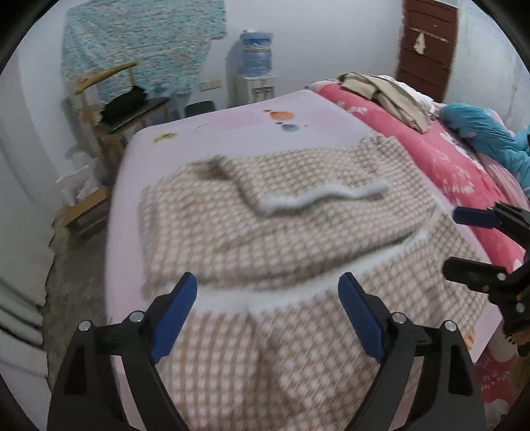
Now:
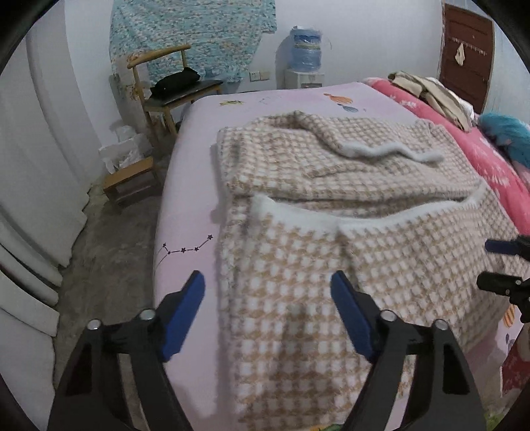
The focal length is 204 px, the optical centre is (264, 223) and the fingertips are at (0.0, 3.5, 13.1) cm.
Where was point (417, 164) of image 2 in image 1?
[353, 206]
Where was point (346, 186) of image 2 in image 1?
[259, 259]
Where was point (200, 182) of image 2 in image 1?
[130, 254]
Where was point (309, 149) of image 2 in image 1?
[227, 208]
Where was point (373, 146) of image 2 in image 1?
[298, 194]
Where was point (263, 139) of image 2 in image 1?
[179, 205]
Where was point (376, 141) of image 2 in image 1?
[303, 185]
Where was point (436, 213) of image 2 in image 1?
[366, 274]
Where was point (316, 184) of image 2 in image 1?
[227, 260]
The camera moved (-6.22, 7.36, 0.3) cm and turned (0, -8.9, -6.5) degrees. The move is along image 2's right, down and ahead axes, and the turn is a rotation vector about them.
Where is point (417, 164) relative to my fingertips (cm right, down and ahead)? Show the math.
Match in image 1: (353, 206)
Lens distortion: too large to triangulate
Estimated depth ~ 20.8 cm
Right of the camera ~ 20.4 cm
Down from the camera ~ -7.8 cm
Offset = (right, down, depth) - fingertips = (20.4, -7.8, 20.8) - (0.0, 3.5, 13.1) = (20.4, -11.3, 7.7) cm
Would the fingertips close on that exact spot? no
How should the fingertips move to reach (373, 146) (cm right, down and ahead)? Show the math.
Match in image 1: (298, 194)
Lens distortion: too large to triangulate
Estimated depth ~ 22.5 cm
Right of the camera ~ 14.1 cm
Down from the camera ~ -9.9 cm
Offset = (right, down, depth) - fingertips = (14.1, -9.9, 22.5) - (0.0, 3.5, 13.1) = (14.1, -13.4, 9.4) cm
Would the fingertips close on that exact spot? no
